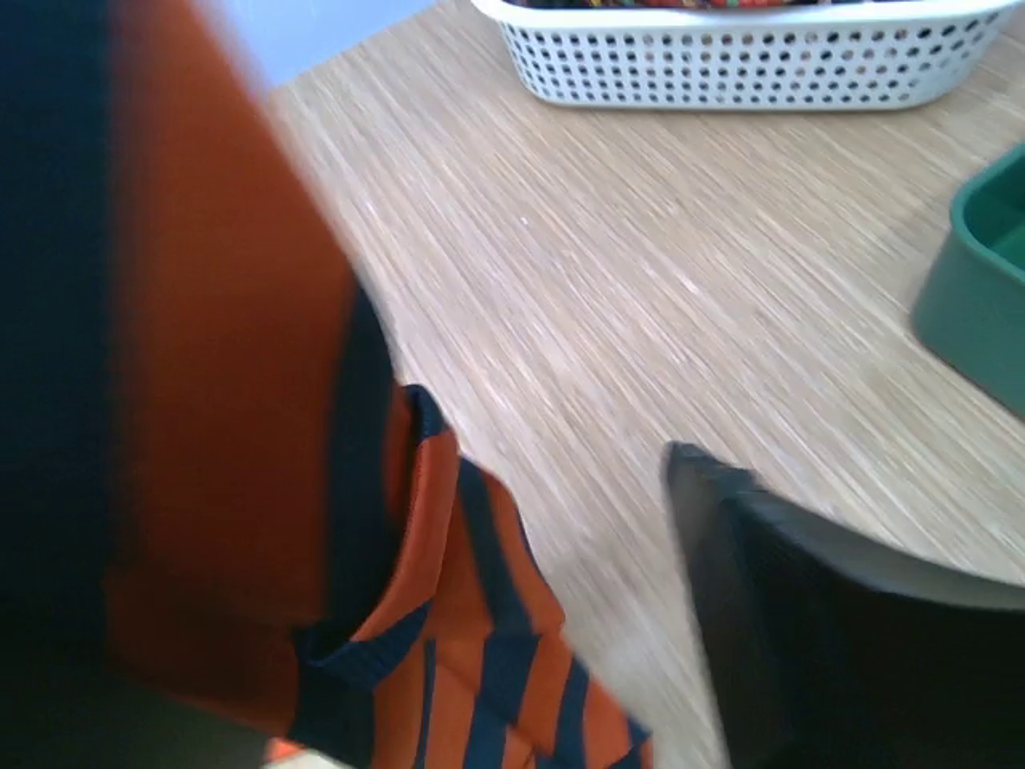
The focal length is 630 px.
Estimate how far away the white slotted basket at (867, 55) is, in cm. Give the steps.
Actual size ≈ 28.6 cm
Edge pixels: (511, 55), (980, 55)
Apparent size = 980 - 511 = 469 px
Distance = focal length * actual size / apparent size = 630 * 28.6 / 469 = 38.4 cm
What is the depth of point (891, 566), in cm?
8.0
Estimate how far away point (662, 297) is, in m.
0.370
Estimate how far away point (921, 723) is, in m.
0.062
